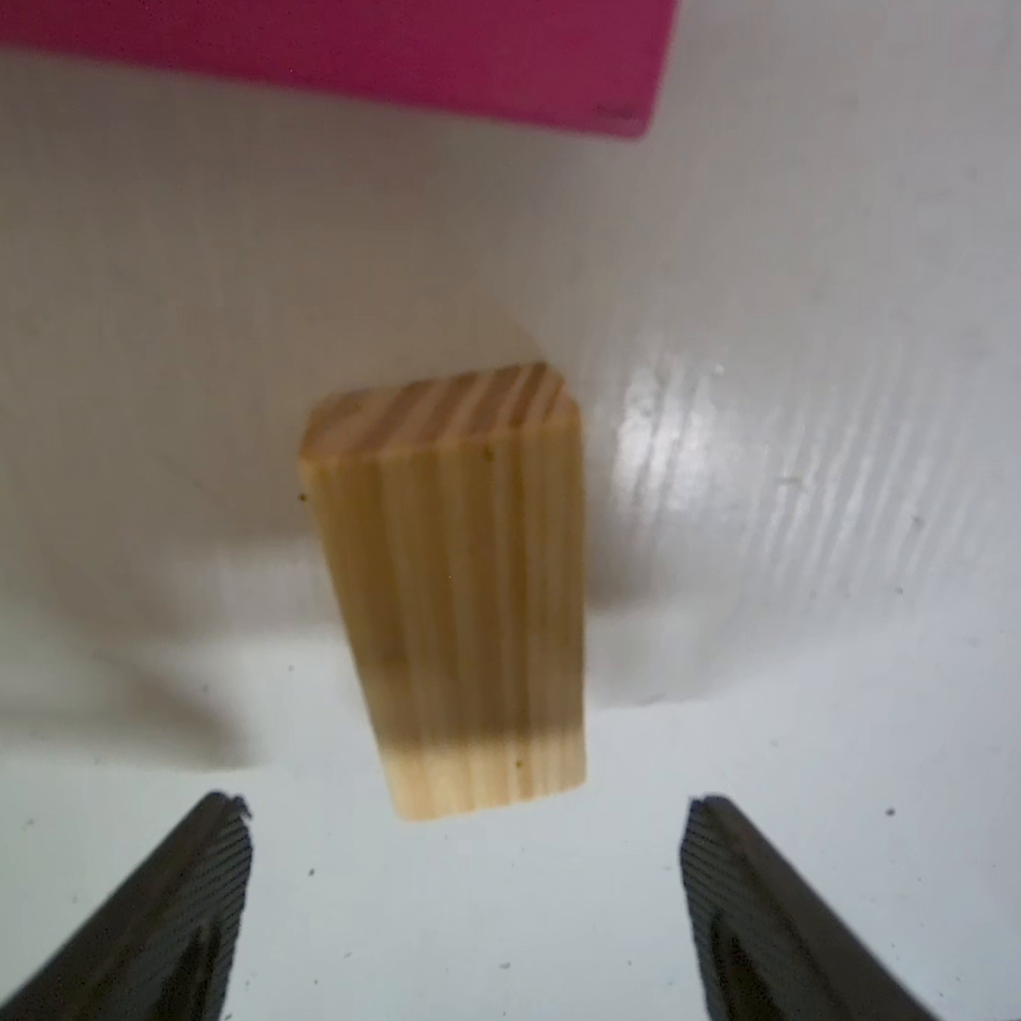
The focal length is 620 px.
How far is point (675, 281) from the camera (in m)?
0.069
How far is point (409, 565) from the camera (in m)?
0.067
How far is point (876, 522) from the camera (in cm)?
9.2
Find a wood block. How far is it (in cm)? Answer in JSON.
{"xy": [438, 467], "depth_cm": 6.1}
